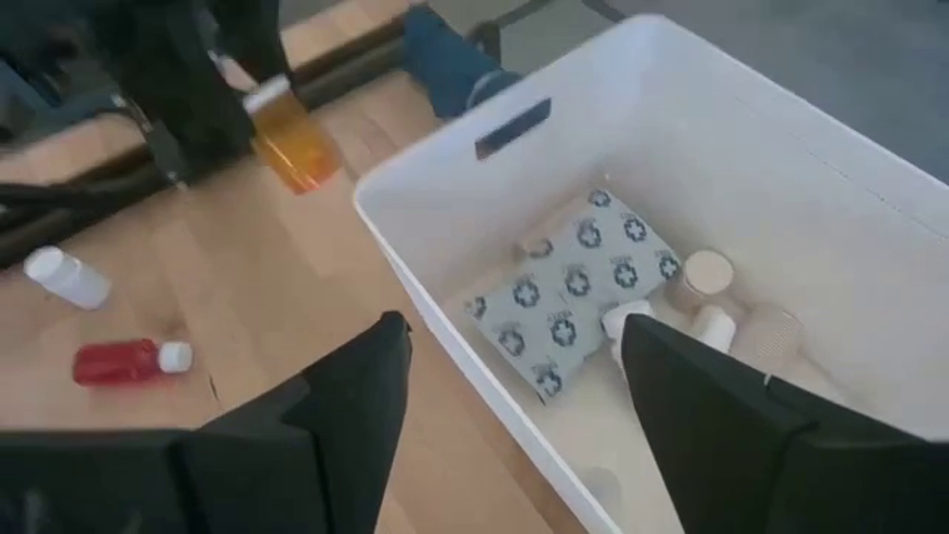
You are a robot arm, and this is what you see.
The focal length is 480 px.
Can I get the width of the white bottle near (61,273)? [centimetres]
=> It measures about 3.9 centimetres.
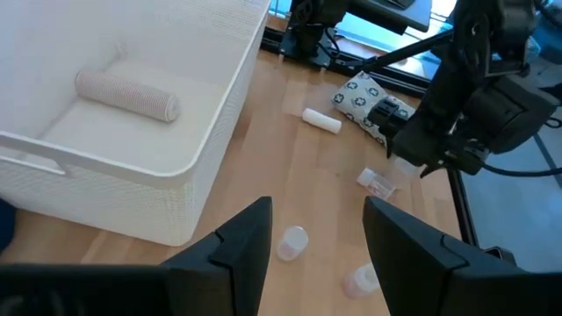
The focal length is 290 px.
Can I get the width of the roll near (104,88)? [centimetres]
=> It measures about 4.7 centimetres.
